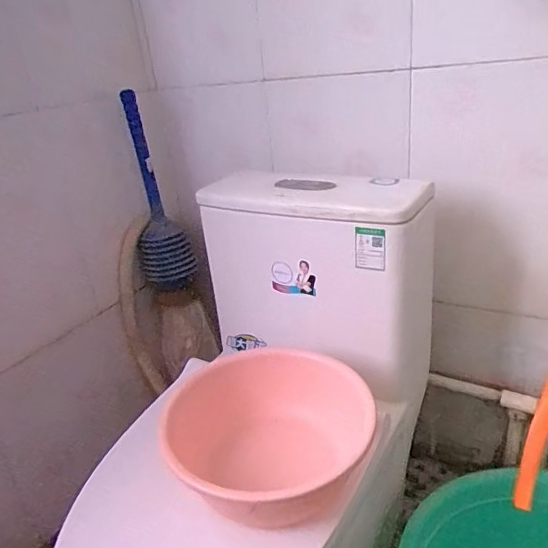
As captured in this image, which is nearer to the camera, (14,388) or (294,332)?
(294,332)

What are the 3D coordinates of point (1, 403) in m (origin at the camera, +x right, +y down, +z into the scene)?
(-0.590, 0.280, 1.023)

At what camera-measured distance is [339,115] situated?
953 mm

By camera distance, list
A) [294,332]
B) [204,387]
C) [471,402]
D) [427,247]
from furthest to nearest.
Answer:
[471,402]
[294,332]
[427,247]
[204,387]

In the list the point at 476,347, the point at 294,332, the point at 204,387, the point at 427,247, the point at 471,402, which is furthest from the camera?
the point at 471,402

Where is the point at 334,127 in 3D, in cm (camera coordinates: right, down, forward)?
(12.5, -30.1, 96.9)

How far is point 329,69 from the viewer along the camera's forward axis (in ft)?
3.003

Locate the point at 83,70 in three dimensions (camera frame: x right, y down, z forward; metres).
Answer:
(-0.372, -0.398, 0.925)

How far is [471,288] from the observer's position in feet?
3.126

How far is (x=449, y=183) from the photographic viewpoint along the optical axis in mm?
893

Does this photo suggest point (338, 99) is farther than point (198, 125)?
No

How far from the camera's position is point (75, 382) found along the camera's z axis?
120.1 cm

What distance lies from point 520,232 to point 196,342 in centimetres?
81.8

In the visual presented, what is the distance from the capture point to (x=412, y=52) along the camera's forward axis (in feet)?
2.668

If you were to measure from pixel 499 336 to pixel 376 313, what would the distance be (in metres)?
0.382

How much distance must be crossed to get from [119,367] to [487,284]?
951 mm

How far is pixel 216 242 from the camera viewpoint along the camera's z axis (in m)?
0.875

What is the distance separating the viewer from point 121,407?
1.348m

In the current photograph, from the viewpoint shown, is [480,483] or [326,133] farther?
[326,133]

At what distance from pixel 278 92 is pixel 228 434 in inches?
26.81

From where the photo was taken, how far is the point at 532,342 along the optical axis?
924 mm

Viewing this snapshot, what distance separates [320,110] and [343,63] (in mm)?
104

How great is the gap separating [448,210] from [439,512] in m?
0.544
